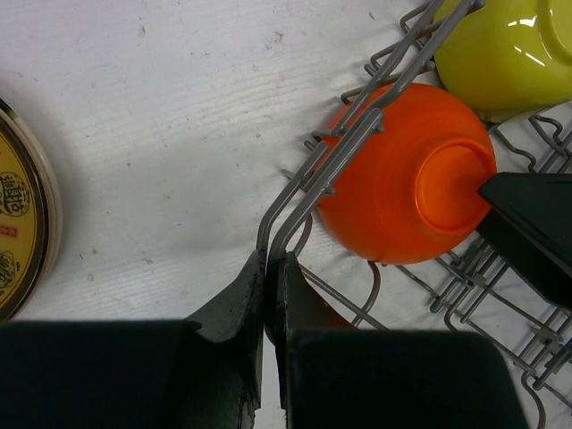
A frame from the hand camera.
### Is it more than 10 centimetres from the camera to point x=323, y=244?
Yes.

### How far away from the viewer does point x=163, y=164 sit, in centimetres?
20.1 centimetres.

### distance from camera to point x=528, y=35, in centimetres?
The camera is 17.3 centimetres from point x=528, y=35.

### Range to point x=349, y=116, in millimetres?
Close to 193 millimetres.

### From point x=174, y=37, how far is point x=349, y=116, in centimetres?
Roughly 10.5 centimetres in a straight line.

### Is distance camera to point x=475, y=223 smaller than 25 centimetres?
Yes.

